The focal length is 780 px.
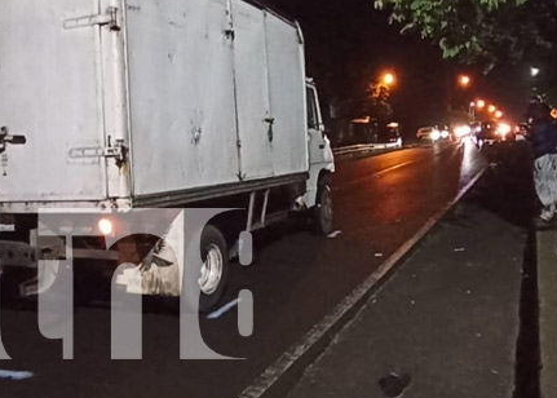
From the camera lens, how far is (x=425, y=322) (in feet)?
22.4

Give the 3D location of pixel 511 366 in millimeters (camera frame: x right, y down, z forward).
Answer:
(1647, 1183, 5704)

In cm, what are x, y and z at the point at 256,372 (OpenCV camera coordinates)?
(-16, 122, 554)

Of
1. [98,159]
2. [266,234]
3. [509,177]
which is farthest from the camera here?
[509,177]

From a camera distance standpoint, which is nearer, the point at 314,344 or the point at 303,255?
the point at 314,344

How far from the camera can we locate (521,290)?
7884 millimetres

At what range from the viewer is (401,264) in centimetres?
915

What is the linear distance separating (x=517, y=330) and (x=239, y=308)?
8.21 ft

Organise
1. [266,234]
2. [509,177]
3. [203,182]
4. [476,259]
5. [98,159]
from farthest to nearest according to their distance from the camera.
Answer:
1. [509,177]
2. [266,234]
3. [476,259]
4. [203,182]
5. [98,159]

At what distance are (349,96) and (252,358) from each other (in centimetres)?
4890

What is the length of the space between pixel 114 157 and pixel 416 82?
251 ft

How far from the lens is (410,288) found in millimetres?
8077

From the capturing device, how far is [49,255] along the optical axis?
21.0ft

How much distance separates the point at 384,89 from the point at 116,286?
56.7m

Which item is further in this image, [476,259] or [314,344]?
[476,259]

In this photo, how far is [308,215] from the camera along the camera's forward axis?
11.6m

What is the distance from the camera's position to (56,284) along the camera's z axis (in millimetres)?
7671

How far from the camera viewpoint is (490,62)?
9295 millimetres

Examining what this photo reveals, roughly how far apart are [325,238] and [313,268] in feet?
7.35

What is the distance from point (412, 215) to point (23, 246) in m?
8.91

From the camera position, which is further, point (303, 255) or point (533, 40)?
point (533, 40)

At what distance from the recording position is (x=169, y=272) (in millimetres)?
6642

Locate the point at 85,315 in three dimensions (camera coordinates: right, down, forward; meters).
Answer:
(-1.74, 1.06, 7.03)
